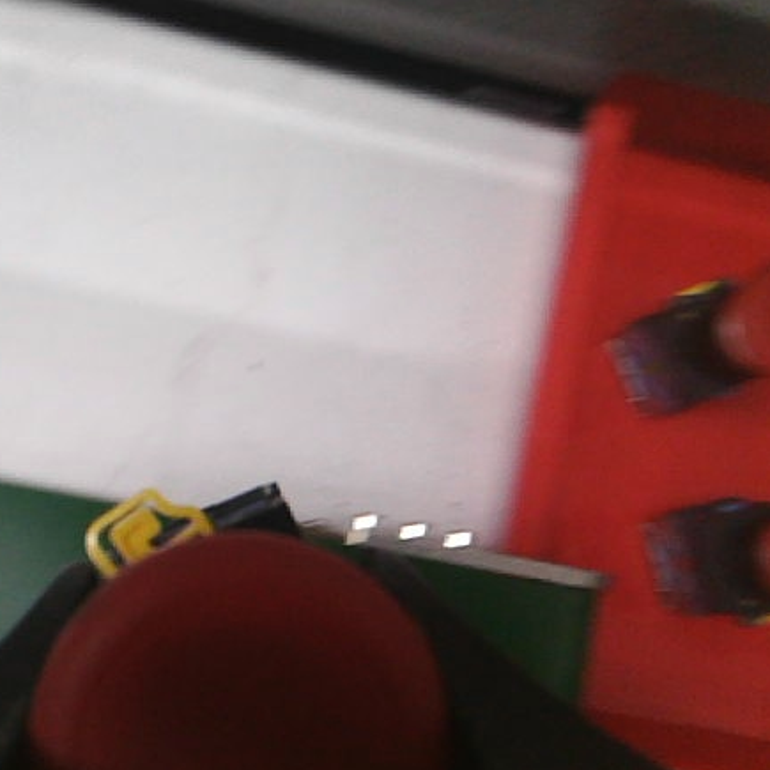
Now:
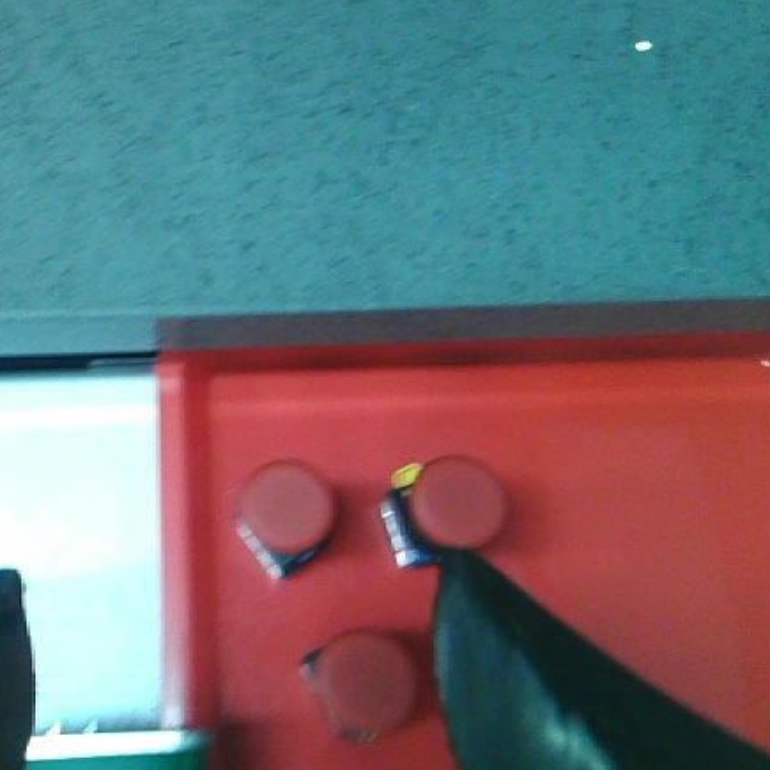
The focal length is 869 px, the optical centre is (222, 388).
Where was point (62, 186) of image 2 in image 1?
out of view
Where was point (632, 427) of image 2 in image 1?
out of view
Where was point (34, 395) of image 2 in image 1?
[388, 112]
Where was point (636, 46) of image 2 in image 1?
out of view
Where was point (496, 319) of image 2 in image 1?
out of view
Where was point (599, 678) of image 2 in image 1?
on the gripper
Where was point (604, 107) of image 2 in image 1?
out of view
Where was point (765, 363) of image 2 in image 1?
out of view
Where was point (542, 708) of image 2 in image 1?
on the gripper
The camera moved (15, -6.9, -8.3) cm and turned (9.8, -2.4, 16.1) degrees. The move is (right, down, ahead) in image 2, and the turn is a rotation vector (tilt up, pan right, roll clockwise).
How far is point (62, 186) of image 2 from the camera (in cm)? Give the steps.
Match in image 1: out of view, so can't triangulate
Depth ≈ 36.8 cm
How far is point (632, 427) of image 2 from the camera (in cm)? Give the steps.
Match in image 1: out of view, so can't triangulate
Depth ≈ 42.5 cm
